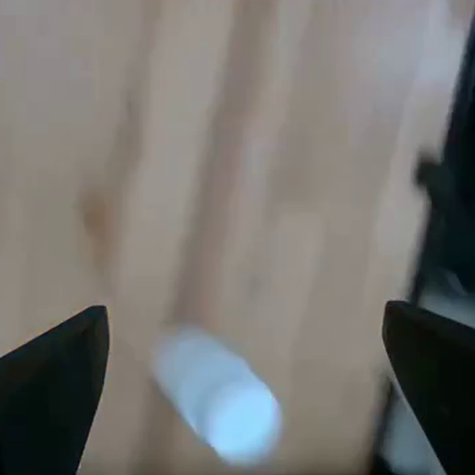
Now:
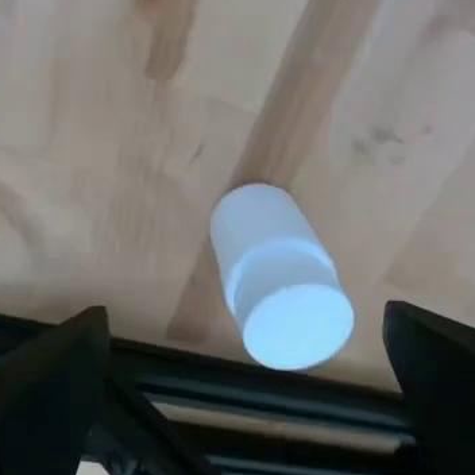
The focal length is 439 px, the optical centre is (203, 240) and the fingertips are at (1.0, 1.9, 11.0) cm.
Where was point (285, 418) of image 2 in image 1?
out of view
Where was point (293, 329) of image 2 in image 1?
[240, 420]
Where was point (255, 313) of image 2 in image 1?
[211, 413]
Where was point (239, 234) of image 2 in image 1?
[180, 363]
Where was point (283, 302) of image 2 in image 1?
[227, 400]
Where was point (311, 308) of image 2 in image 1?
[249, 404]
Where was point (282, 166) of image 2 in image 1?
[197, 308]
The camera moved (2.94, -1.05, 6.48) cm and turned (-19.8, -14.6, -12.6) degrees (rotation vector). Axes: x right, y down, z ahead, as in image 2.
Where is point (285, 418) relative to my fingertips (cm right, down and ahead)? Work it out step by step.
In image 1: out of view, so can't triangulate
Depth by eye ~ 26.1 cm
Right of the camera = (x - centre x) * depth / focal length = (285 - 203) * 26.1 / 439 = 4.9 cm
Down from the camera = (y - centre y) * depth / focal length = (418 - 240) * 26.1 / 439 = 10.6 cm
Offset = (right, down, depth) - fingertips = (4.9, 10.6, 26.1) - (1.0, 1.9, 11.0) = (3.9, 8.7, 15.1) cm
Between the fingers? no
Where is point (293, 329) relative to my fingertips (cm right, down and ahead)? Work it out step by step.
In image 1: (240, 420)
Lens distortion: small
Without the rotation = (240, 420) rotated by (19.8, 14.6, 12.6) degrees = (327, 279)
Parallax in y = 279 - 329 = -50 px
Pixels from centre = 279 - 240 = 39 px
Depth = (focal length * move down - pixels from centre * move ahead) / parallax = (439 * (-1.05) - 39 * 6.48) / (-50) = (-460.95 - 252.72) / (-50) = -713.67 / (-50) = 14.3 cm
Right of the camera = (x - centre x) * depth / focal length = (293 - 203) * 14.3 / 439 = 2.9 cm
Down from the camera = (y - centre y) * depth / focal length = (329 - 240) * 14.3 / 439 = 2.9 cm
Offset = (right, down, depth) - fingertips = (2.9, 2.9, 14.3) - (1.0, 1.9, 11.0) = (1.9, 1.0, 3.3) cm
Between the fingers? no
